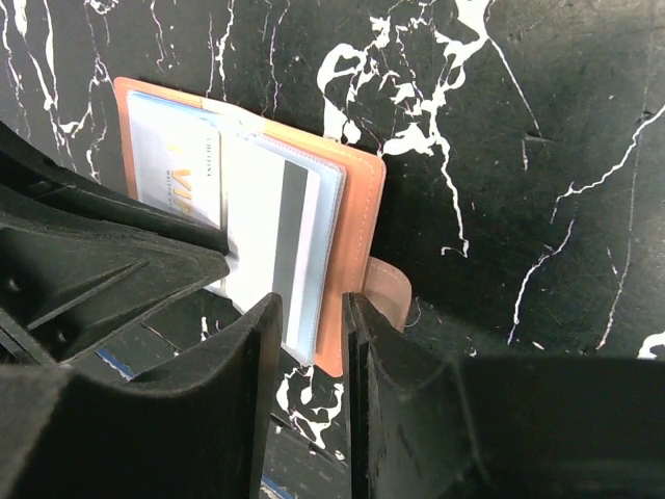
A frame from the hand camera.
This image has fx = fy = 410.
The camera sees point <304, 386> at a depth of 232 mm.
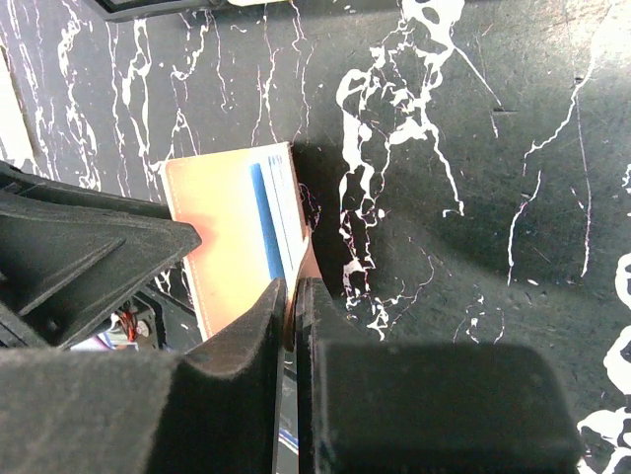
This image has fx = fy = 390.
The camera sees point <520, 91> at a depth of 154 mm.
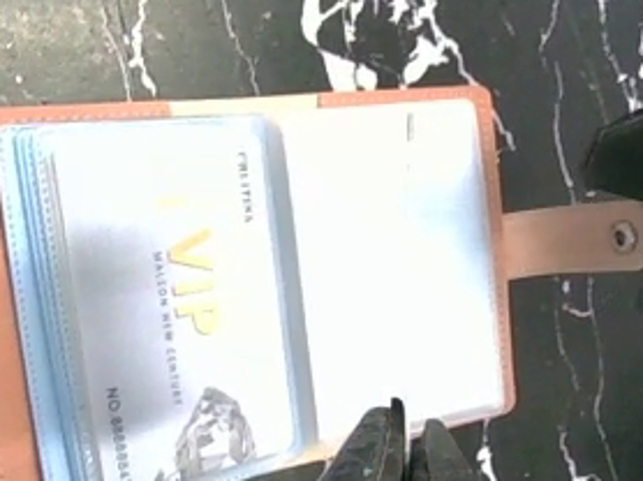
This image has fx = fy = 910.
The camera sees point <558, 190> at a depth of 322 mm.
